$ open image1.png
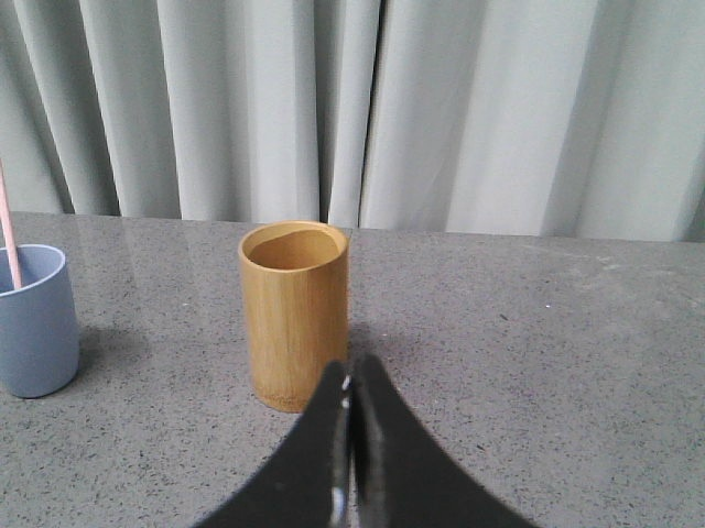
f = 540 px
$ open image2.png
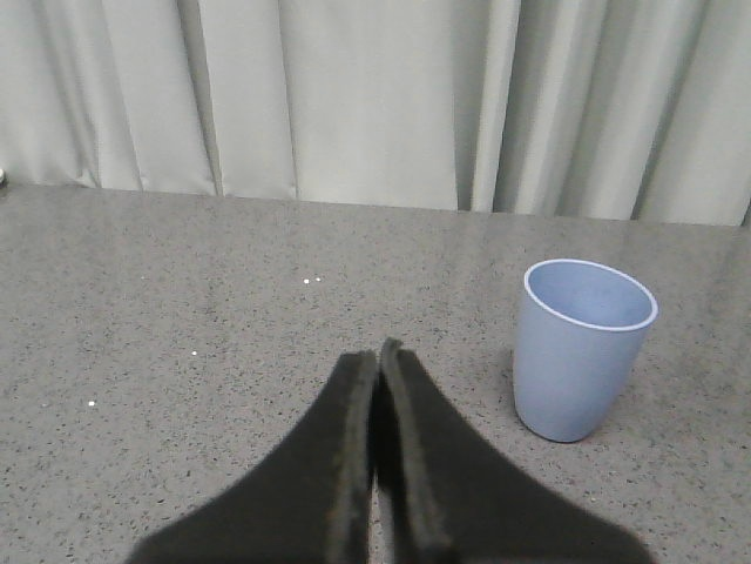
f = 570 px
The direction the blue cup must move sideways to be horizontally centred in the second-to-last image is right.
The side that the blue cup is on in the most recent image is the right.
